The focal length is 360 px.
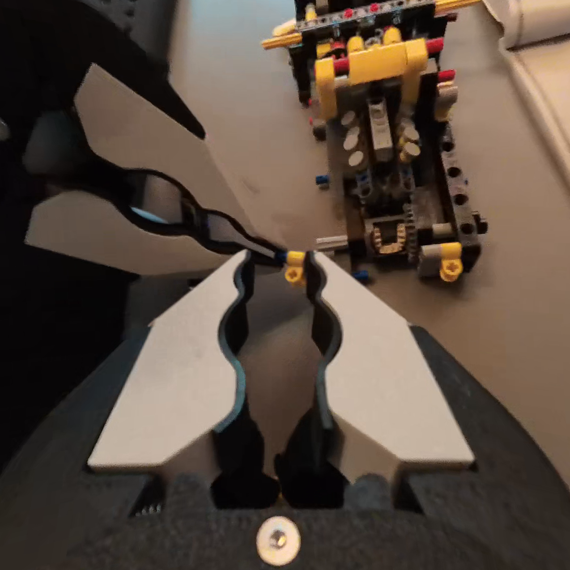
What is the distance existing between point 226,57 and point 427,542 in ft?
1.068

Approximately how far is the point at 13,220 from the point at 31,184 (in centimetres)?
1.3

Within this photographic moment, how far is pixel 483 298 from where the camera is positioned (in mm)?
172

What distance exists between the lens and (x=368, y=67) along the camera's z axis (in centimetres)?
16.0

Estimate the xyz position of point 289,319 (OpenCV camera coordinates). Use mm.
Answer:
(3, 18, 186)

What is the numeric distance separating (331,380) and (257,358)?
0.347ft

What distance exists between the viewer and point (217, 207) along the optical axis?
0.479 feet

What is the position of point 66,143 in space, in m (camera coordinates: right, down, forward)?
(-0.081, -0.052, 0.135)

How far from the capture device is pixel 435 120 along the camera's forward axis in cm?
18.3

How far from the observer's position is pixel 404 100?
0.175m

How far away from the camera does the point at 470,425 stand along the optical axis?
69 mm

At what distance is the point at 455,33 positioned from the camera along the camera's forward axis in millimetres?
249

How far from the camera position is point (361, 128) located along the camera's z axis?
0.598 feet

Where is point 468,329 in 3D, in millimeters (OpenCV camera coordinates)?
(86, 21, 167)

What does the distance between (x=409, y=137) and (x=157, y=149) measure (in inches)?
4.41

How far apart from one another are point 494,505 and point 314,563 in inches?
1.22

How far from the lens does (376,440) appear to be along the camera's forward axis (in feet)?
0.216
